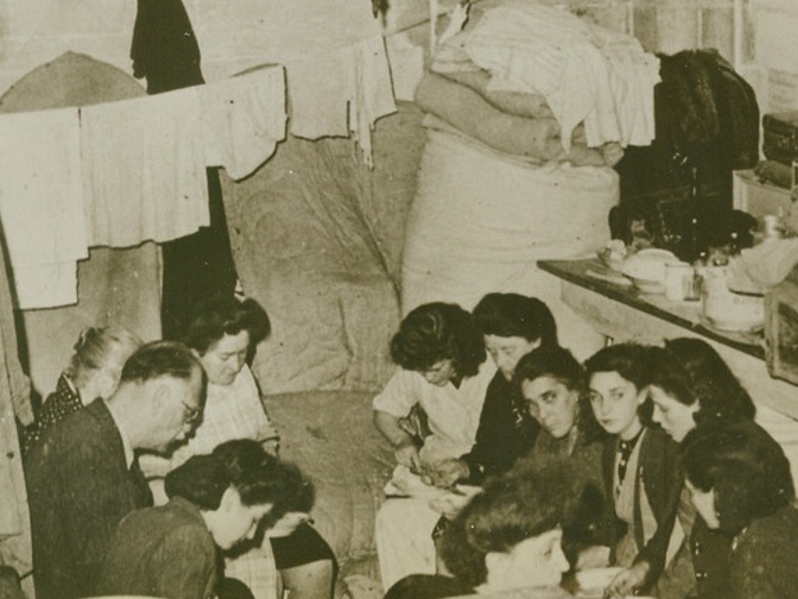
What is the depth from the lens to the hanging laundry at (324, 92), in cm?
714.8
